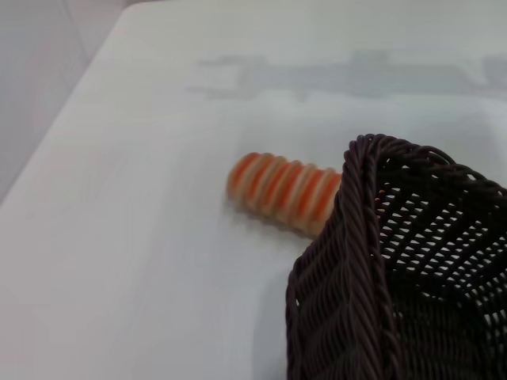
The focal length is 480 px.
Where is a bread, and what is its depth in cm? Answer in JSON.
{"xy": [283, 190], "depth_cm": 44.8}
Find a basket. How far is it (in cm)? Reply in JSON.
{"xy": [395, 260], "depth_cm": 40.2}
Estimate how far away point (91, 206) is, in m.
0.523
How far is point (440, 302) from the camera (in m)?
0.399
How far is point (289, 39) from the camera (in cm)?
69.4
